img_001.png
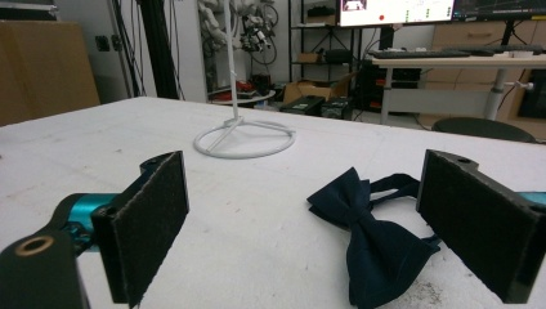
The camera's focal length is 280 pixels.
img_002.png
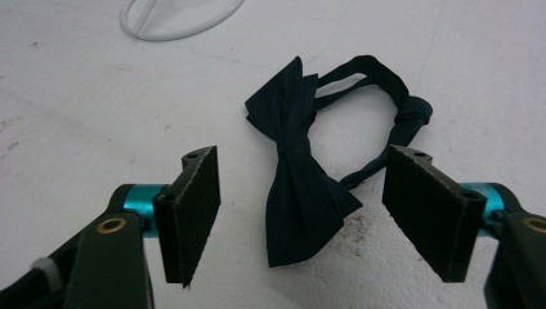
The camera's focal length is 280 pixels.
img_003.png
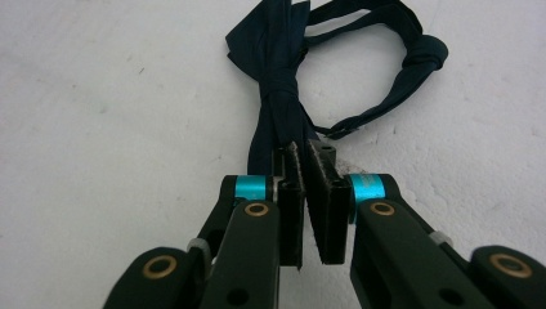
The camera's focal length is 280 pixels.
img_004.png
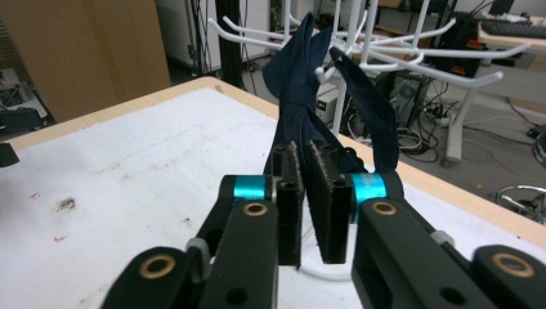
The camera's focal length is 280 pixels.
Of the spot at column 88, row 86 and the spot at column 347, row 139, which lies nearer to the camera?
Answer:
the spot at column 347, row 139
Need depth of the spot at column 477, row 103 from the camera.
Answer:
approx. 2.06 metres
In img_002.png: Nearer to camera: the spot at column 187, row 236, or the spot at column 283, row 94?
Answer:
the spot at column 187, row 236
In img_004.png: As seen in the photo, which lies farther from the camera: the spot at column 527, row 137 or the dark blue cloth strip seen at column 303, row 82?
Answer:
the spot at column 527, row 137
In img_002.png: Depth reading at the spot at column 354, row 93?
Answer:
approx. 0.19 metres
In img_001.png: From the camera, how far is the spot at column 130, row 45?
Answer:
approx. 1.54 metres
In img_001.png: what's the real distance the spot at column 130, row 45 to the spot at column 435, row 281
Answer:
approx. 1.76 metres
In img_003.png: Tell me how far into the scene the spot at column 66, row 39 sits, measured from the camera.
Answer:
approx. 0.19 metres
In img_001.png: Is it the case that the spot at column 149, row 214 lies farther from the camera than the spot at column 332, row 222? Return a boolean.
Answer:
false
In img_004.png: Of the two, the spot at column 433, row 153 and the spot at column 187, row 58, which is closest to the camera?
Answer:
the spot at column 433, row 153
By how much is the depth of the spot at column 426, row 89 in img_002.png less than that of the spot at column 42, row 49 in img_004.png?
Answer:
1.29 metres
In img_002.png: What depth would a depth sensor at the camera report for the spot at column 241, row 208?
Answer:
approx. 0.16 metres
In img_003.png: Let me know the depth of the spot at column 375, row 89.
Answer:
approx. 0.15 metres
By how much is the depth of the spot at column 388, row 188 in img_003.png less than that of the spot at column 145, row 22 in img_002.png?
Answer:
0.20 metres
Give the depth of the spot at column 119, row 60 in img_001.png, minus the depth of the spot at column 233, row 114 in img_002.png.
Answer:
1.94 metres
